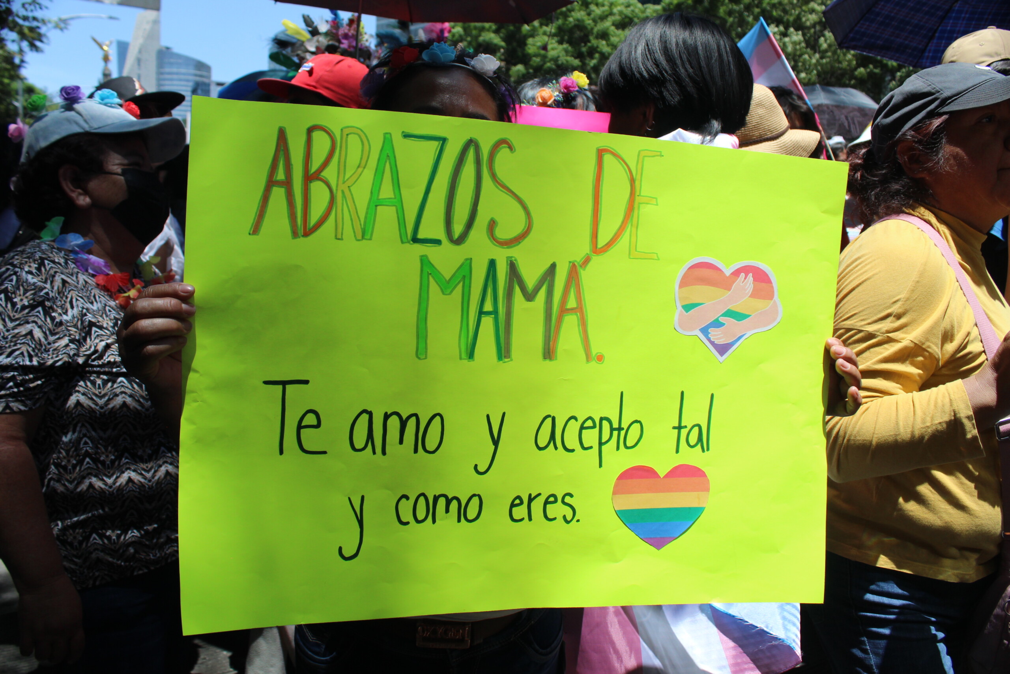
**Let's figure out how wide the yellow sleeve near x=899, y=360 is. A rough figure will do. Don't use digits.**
One hundred thirty-two millimetres

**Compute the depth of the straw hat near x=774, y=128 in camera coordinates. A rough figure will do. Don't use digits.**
One thousand five hundred eighteen millimetres

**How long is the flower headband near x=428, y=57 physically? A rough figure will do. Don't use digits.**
One hundred eighty-three millimetres

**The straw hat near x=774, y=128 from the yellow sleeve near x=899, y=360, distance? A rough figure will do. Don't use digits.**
Six hundred sixty-one millimetres

